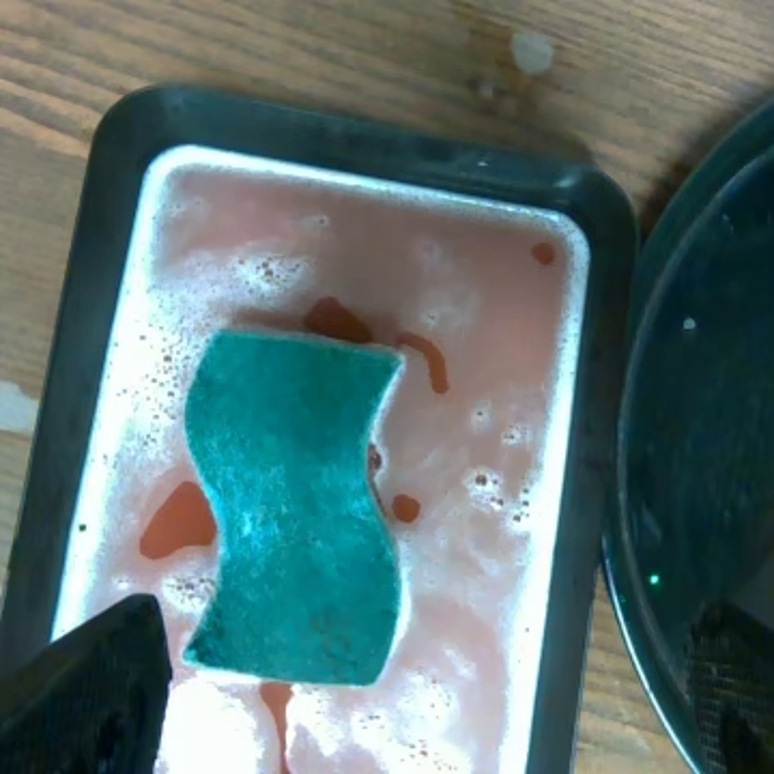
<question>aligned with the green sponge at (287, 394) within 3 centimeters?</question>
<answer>nope</answer>
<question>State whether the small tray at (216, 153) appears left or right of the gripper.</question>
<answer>left</answer>
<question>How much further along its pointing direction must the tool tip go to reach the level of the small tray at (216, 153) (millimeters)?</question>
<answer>201 millimeters</answer>
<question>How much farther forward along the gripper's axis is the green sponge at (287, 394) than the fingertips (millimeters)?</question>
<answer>140 millimeters</answer>
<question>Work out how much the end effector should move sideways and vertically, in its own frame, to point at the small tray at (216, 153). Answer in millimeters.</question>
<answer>left: 79 millimeters; up: 36 millimeters</answer>
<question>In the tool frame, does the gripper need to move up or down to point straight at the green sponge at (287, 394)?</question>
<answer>down</answer>
